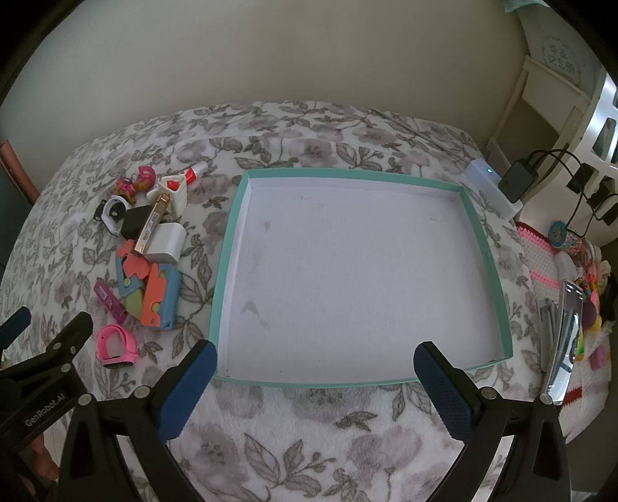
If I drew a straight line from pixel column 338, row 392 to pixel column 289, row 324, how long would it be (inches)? 3.0 inches
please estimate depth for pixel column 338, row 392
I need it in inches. 7.5 inches
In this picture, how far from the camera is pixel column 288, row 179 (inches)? 10.9 inches
